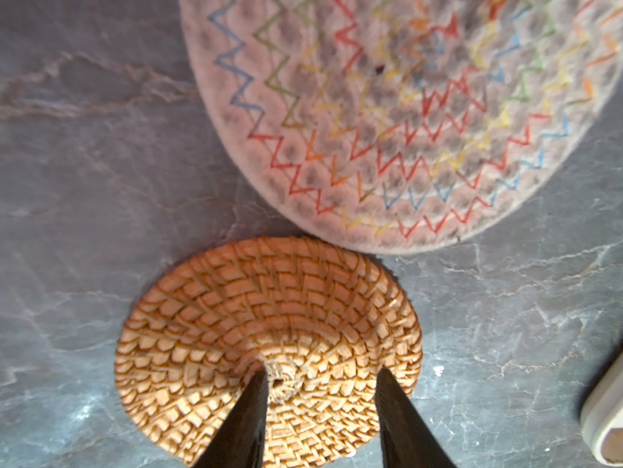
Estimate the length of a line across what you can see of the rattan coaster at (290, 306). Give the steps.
Physical size ≈ 10.5 cm
Edge pixels: (116, 353), (422, 353)
Size in pixels = 422 - 116 = 306 px
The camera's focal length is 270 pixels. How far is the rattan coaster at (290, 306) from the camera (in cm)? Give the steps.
Depth = focal length · physical size / size in pixels = 270 · 10.5 / 306 = 9.3 cm
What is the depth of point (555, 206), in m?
0.09
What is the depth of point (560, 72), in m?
0.07
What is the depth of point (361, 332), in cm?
9.2
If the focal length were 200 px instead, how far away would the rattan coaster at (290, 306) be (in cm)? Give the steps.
Depth = focal length · physical size / size in pixels = 200 · 10.5 / 306 = 6.9 cm
